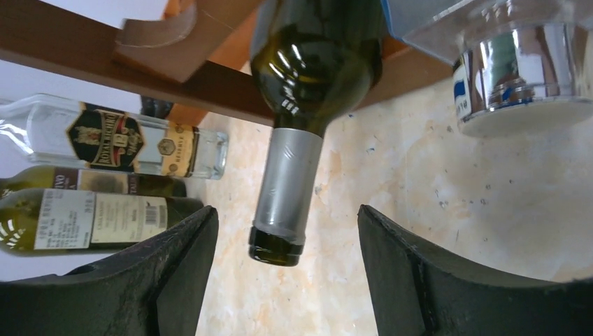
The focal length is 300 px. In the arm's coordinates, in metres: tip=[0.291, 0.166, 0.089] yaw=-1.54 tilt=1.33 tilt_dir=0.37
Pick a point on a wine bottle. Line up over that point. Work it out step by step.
Wine bottle: at (62, 220)
Spot straight below the gripper: (288, 211)
Gap right in the image ≈ -0.278 m
Gap up in the image ≈ 0.015 m (measured in the arm's xy plane; from this camera angle, the point appears below the landing spot)
Image right, in the arm's axes = (cos(yaw), sin(yaw)) = (cos(-1.54), sin(-1.54)) = (0.031, -1.000)
Image up, in the arm's axes = (-sin(yaw), cos(yaw)) = (1.000, 0.031)
Move = gap right × image right + gap up × image up = -0.278 × (0.031, -1.000) + 0.015 × (1.000, 0.031) = (0.006, 0.278) m
Target = tip + move = (0.291, 0.166) + (0.006, 0.278) = (0.297, 0.444) m
Distance to move = √(0.006² + 0.278²) = 0.278 m
Lined up already (within 0.02 m)? 0.278 ≥ 0.02, so no
